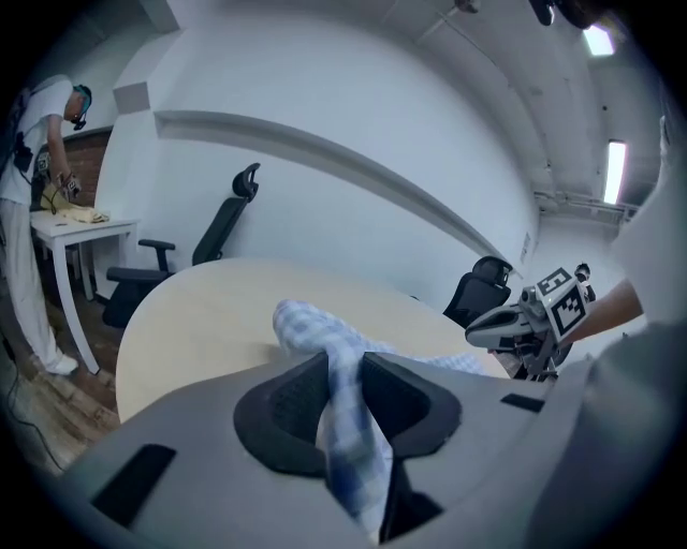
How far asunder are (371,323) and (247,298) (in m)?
0.312

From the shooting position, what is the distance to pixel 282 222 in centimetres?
103.6

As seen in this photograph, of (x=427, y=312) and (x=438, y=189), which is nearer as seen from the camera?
(x=427, y=312)

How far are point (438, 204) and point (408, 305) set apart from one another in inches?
43.89

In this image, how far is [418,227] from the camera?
1.371 m

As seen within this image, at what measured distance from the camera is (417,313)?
600 mm

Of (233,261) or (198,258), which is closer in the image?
(233,261)

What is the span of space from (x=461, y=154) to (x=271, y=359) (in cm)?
201.1

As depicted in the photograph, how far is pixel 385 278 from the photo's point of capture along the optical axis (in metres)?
1.403

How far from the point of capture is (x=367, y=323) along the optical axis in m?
0.406

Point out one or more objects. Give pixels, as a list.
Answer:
- cloth (322, 331)

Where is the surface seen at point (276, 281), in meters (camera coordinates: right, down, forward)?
(-0.216, 0.024, 0.490)

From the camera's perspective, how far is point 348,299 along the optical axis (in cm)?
52.8

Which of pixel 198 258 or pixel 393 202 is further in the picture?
pixel 393 202

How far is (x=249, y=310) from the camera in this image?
0.980 feet

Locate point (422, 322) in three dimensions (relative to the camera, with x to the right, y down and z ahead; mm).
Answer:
(270, 169, 522)

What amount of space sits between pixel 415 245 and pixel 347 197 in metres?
0.756

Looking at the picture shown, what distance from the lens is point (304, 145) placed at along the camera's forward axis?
927 millimetres
